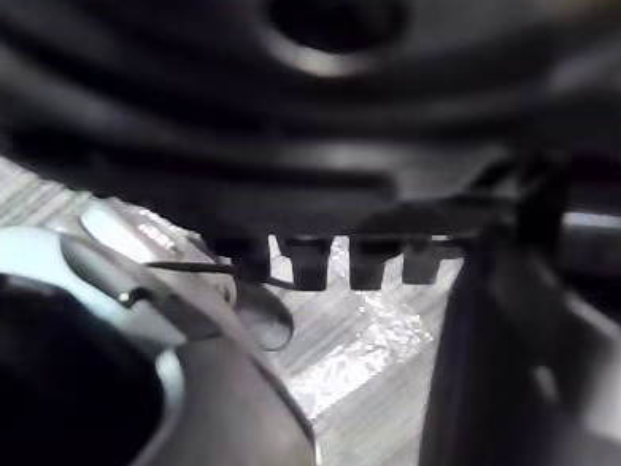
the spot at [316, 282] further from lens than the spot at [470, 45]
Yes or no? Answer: yes
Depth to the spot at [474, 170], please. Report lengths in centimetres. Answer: 5.7
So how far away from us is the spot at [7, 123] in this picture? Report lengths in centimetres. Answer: 5.8
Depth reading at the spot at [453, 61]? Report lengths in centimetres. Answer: 4.7
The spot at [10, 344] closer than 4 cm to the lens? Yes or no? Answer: no
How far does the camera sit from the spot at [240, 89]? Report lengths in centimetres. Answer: 5.2
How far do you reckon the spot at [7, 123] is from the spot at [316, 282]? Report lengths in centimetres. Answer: 8.3
